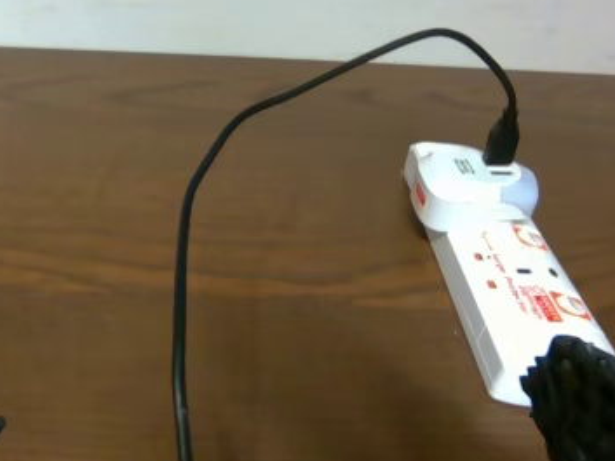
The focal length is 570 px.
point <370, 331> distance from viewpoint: 31.3 centimetres
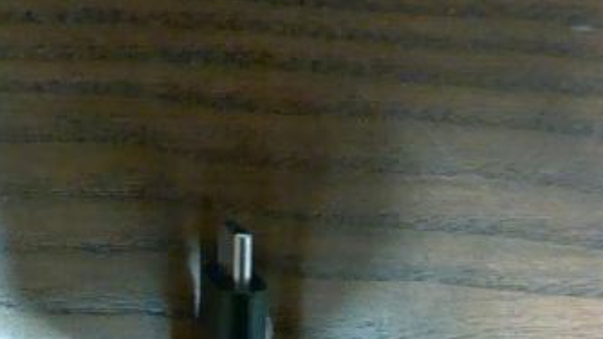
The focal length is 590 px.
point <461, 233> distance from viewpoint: 8.8 centimetres
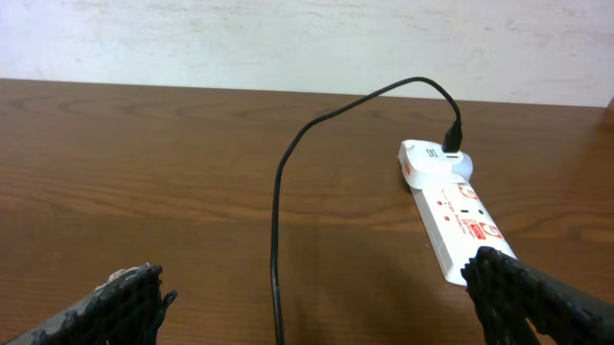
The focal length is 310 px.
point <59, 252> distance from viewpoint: 28.5 centimetres
